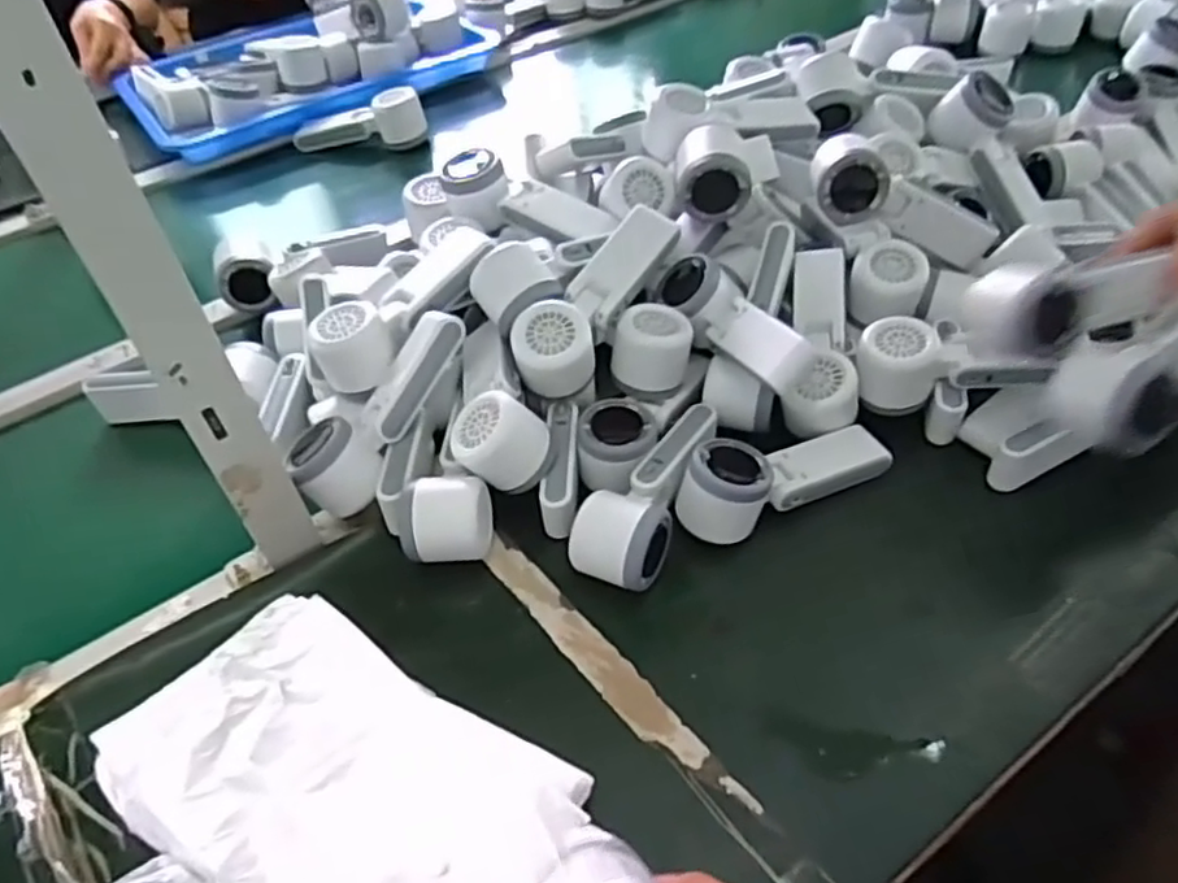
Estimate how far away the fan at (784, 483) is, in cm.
60.1
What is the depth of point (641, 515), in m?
0.571
